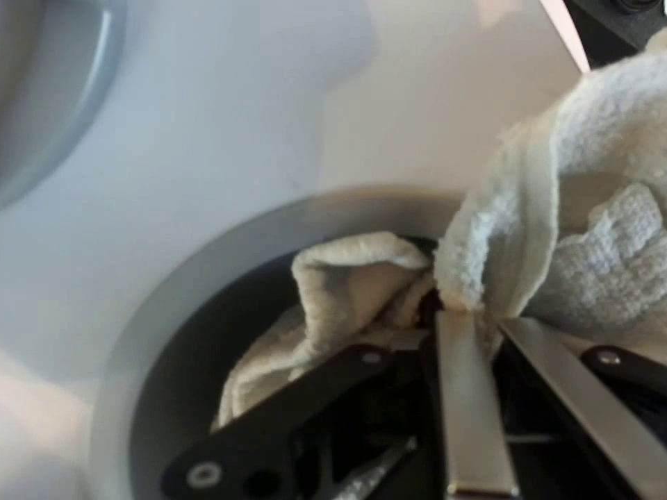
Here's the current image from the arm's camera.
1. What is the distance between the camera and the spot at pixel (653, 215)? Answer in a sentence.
The depth of the spot at pixel (653, 215) is 0.121 meters.
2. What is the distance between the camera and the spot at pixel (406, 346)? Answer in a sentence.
The depth of the spot at pixel (406, 346) is 0.131 meters.
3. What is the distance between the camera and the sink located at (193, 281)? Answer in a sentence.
The depth of the sink located at (193, 281) is 0.133 meters.
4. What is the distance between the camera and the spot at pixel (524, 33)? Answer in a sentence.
The depth of the spot at pixel (524, 33) is 0.124 meters.
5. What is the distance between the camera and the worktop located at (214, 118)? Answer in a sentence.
The depth of the worktop located at (214, 118) is 0.124 meters.
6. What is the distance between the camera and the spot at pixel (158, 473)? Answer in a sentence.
The depth of the spot at pixel (158, 473) is 0.148 meters.
